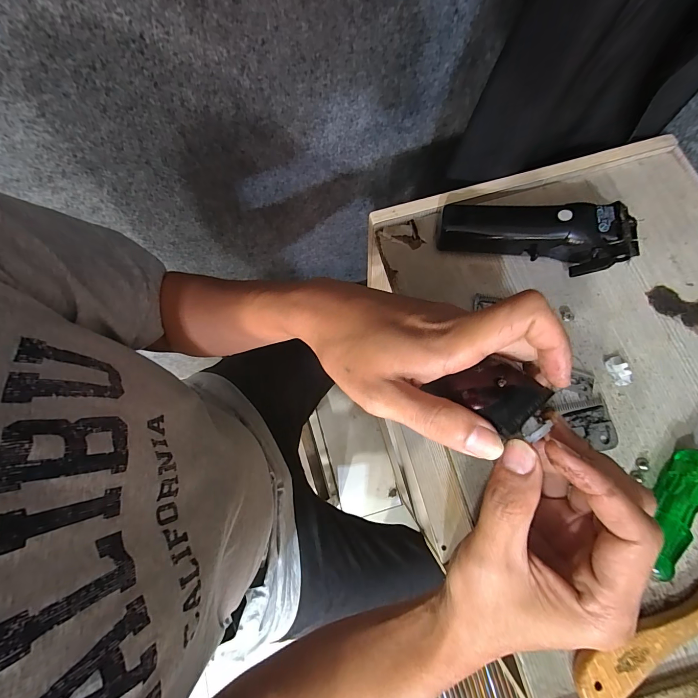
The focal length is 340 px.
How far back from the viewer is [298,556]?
1.706 feet

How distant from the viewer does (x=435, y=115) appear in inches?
18.52

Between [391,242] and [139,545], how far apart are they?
1.016 ft

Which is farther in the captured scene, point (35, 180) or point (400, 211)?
point (35, 180)

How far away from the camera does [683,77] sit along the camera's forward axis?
0.943 feet

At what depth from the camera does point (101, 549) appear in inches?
8.27

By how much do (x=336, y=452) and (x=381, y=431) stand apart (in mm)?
164

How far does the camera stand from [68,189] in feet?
1.362

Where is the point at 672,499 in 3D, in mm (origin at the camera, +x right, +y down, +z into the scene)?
(222, 103, 233)

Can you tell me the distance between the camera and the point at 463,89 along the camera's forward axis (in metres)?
0.448

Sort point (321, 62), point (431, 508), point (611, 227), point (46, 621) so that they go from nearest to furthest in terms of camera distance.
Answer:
point (46, 621)
point (611, 227)
point (321, 62)
point (431, 508)

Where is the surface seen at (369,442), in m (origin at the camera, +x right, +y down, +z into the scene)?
(0.067, 0.311, 1.131)

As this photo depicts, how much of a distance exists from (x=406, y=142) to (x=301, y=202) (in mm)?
182

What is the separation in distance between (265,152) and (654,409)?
0.496 meters

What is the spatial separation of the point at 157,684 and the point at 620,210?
1.536 ft

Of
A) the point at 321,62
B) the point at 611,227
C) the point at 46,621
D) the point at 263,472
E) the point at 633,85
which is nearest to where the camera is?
the point at 46,621

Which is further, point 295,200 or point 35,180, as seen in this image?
point 295,200

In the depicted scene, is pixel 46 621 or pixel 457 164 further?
pixel 457 164

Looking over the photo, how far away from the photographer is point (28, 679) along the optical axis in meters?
0.156

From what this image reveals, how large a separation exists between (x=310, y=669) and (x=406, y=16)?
23.98 inches

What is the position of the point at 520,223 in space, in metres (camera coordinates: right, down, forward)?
(0.140, -0.103, 0.278)

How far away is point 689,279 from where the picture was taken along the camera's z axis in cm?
29.0

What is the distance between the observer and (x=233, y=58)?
33.7 centimetres
